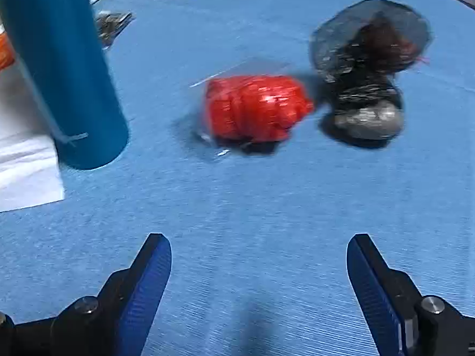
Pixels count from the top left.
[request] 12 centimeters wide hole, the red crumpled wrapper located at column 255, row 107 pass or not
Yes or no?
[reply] yes
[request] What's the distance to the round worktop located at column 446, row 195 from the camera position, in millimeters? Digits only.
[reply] 237
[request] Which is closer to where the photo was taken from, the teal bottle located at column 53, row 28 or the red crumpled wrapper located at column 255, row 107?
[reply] teal bottle
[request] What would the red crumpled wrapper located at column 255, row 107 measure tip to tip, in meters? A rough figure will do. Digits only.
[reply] 0.09
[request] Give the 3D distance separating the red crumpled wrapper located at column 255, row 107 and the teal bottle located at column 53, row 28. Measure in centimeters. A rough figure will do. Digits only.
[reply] 15
